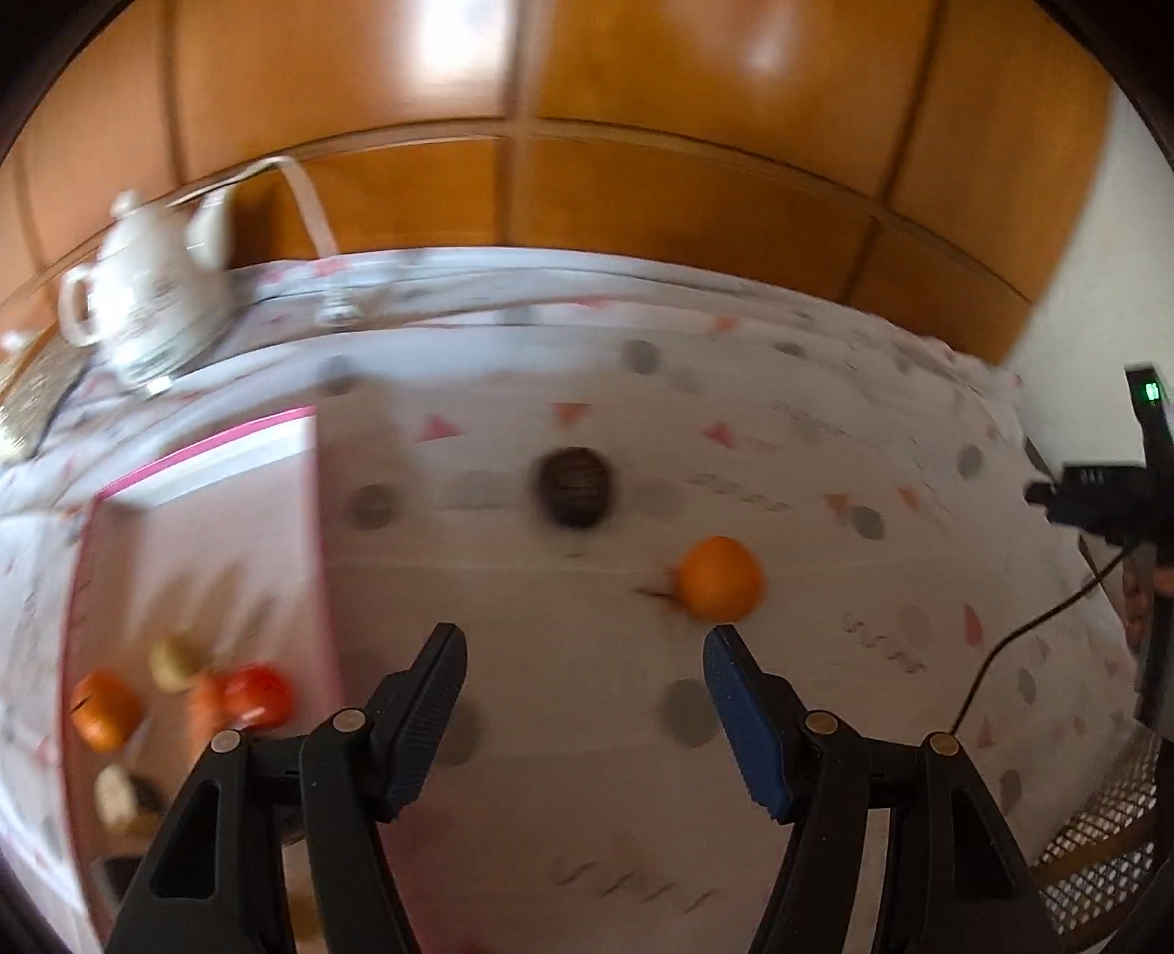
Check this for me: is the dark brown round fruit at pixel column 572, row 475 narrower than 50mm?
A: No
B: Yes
B: Yes
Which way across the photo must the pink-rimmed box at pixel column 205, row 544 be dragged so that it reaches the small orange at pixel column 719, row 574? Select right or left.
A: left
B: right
B: right
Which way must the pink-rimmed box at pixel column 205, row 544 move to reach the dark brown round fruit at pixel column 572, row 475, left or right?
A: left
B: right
B: right
